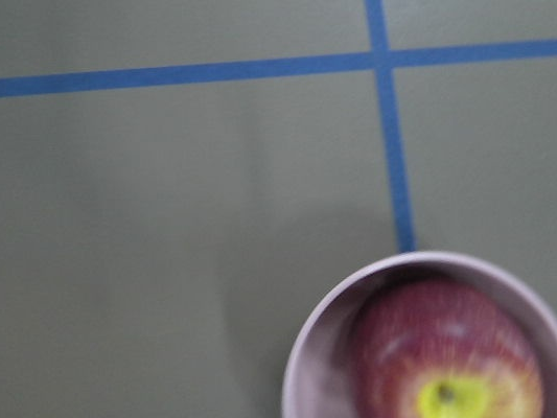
(1) How far back from the lens is the spot at column 135, row 377 in centimeters?
Solution: 24.7 cm
(2) What's the z-distance of the spot at column 241, row 413 from the camera in centimeters?
Solution: 24.7 cm
(3) Camera distance of the spot at column 159, row 171 in centimeters?
Solution: 25.3 cm
(4) What is the depth value of the spot at column 324, row 171 in centimeters?
Solution: 25.4 cm
(5) What depth would a depth sensor at the camera report for the spot at column 514, row 14 in centimeters?
Solution: 26.2 cm
(6) Estimate the distance between the camera and the spot at column 13, row 1. Measure in centimeters.
Solution: 25.5 cm
